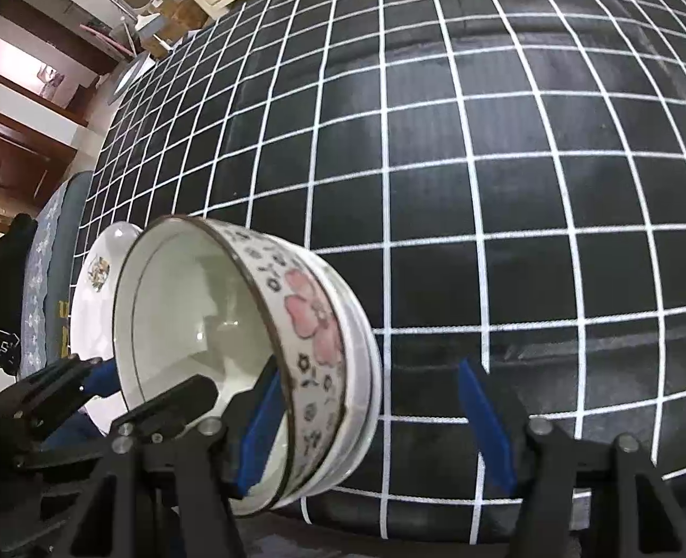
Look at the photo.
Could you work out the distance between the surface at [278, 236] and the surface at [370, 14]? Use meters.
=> Roughly 0.212 m.
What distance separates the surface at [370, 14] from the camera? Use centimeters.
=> Roughly 21.2 cm.
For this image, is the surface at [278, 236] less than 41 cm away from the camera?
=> Yes.
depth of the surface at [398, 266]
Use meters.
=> Roughly 0.164 m.
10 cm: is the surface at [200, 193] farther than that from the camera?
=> Yes.
